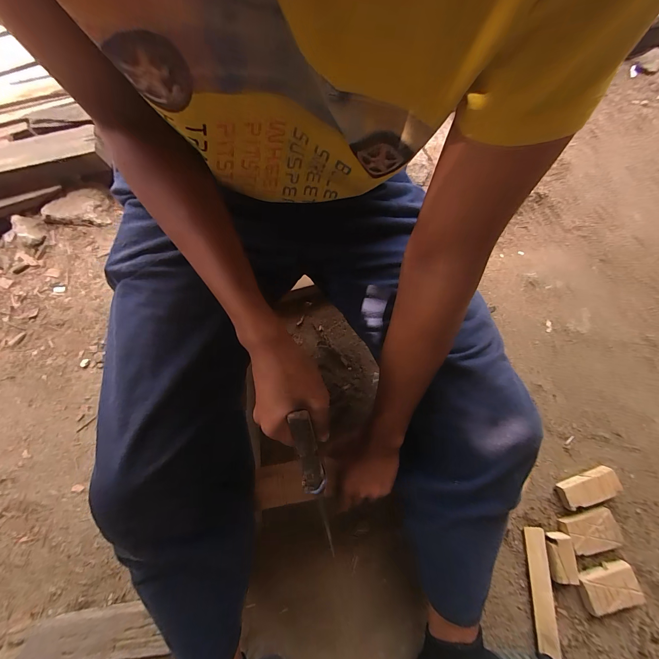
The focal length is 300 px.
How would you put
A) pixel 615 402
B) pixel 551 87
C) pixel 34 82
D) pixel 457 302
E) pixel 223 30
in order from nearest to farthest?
pixel 551 87, pixel 223 30, pixel 457 302, pixel 615 402, pixel 34 82

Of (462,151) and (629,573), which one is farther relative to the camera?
(629,573)

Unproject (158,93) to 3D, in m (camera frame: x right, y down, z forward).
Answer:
(-0.108, -0.149, 0.187)

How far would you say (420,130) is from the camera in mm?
196

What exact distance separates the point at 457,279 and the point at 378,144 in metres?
0.117

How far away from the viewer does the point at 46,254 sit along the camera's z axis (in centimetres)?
66.3

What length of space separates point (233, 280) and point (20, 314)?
0.680 meters

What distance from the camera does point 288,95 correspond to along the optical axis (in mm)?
213

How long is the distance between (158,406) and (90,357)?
0.436 m

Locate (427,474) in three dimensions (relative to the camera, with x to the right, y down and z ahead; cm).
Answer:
(12.8, 18.9, 38.7)

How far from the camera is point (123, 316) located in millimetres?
323

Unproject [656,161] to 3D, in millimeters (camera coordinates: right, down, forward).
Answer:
(819, -420, 743)

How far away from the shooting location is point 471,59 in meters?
0.158

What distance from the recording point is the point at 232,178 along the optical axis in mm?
275

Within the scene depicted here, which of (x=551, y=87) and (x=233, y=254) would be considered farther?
(x=233, y=254)

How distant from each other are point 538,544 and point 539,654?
147 mm

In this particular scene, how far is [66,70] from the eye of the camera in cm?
20.2

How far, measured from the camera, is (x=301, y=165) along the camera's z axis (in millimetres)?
280

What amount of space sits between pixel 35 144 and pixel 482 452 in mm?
991

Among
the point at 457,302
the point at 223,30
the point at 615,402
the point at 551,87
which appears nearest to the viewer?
the point at 551,87

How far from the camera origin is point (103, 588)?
51.5cm

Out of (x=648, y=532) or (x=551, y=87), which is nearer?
(x=551, y=87)

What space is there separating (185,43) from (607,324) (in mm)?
813
